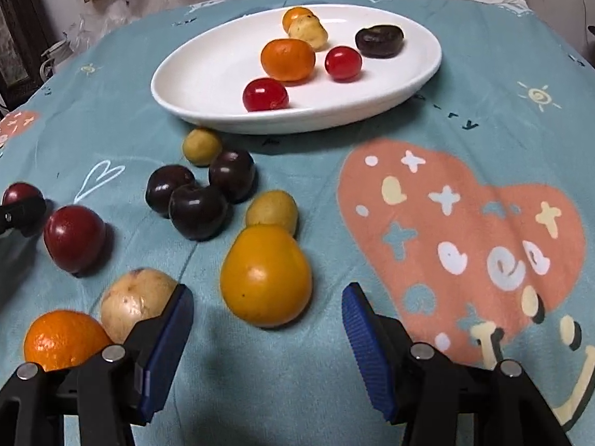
The oval white ceramic plate at pixel (200, 82) lands on which side, right or left, if the image is flipped side-to-side?
=> right
Suppose the oval white ceramic plate at pixel (200, 82) gets nudged to the right in the picture; would it end up more centred?
=> yes
